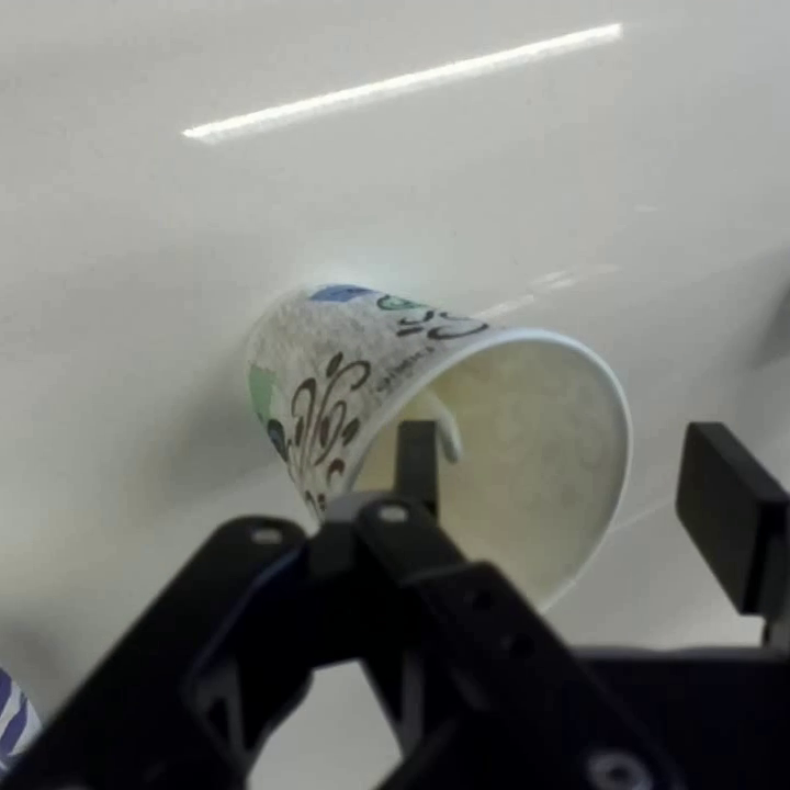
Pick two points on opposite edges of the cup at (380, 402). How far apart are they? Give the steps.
Physical size ≈ 12.8 cm
Edge pixels: (248, 350), (620, 497)
Apparent size = √((620 − 248)² + (497 − 350)²) = 400 px
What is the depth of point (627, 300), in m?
0.354
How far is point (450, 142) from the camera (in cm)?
28.6
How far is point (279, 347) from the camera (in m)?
0.250
